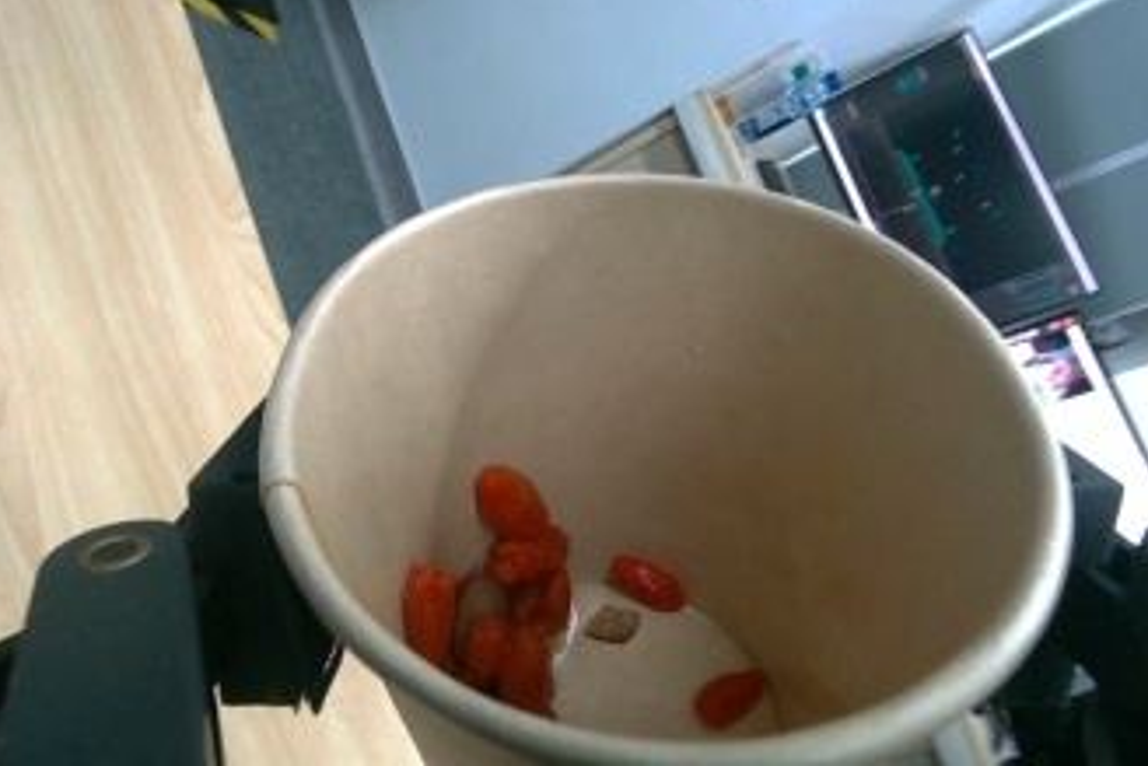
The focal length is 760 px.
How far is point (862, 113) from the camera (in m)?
1.692
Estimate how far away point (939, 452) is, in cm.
8.5
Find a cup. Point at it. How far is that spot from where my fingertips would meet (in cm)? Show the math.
Where the fingertips would meet: at (610, 390), depth ≈ 11.2 cm
Cup: at (792, 362), depth ≈ 10.9 cm
Ahead = object depth - fingertip depth = 10.9 - 11.2 = -0.3 cm
Right of the fingertips ≈ 2.6 cm
Down from the fingertips ≈ -0.4 cm
Distance = sqrt(ahead^2 + right^2 + down^2) = sqrt((-0.3)^2 + 2.6^2 + (-0.4)^2) = 2.6 cm
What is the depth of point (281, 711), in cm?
39.9
